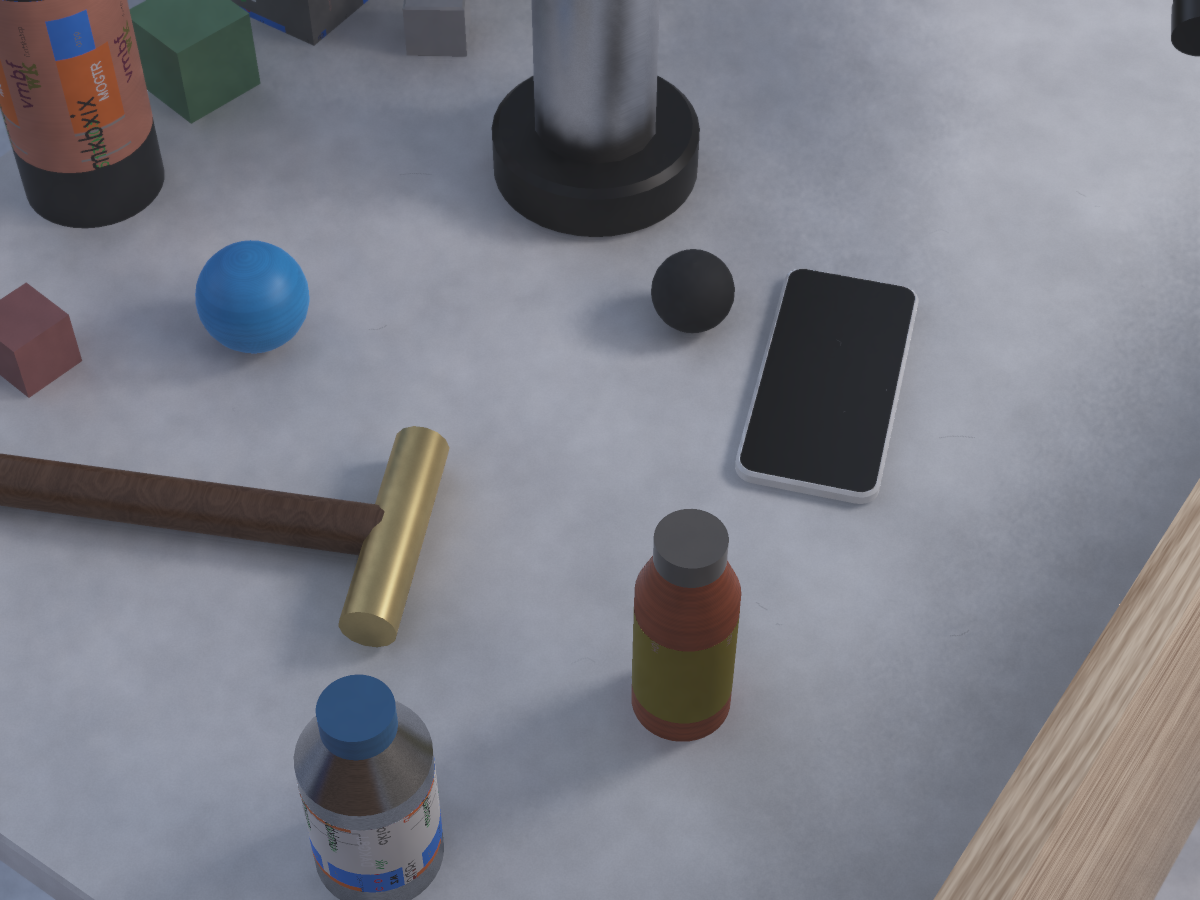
From where the picture was taken, the hammer at (266, 517) is about ninety-one centimetres away.
The z-distance from the camera to pixel (660, 211) is one hundred six centimetres.
Weighing pixel (530, 69) against the ball at (693, 291) for camera distance, the nearer is the ball at (693, 291).
Of pixel (405, 690) and pixel (435, 249), the one farther from the camera is pixel (435, 249).
